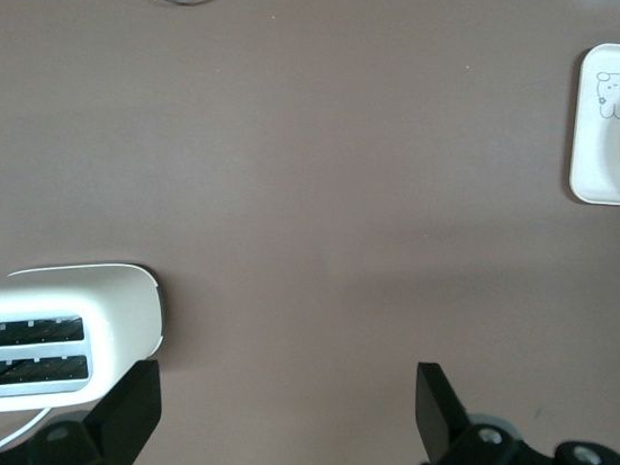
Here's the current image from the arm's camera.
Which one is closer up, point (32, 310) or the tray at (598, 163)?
point (32, 310)
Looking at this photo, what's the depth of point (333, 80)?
around 594 mm
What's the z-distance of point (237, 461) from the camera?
around 638 mm
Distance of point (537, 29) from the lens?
around 593 mm
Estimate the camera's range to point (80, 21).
around 581 mm
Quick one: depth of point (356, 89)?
around 596 mm
